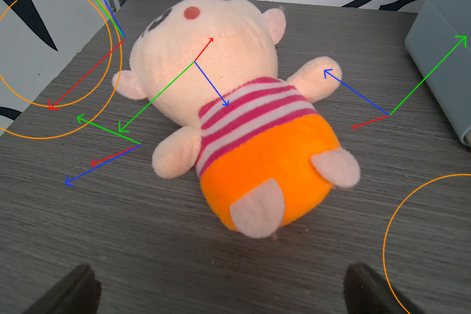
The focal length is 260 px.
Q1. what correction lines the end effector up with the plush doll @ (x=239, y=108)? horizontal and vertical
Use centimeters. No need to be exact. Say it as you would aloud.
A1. Two centimetres right; three centimetres up

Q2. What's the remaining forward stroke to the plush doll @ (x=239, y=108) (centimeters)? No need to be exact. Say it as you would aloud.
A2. Nine centimetres

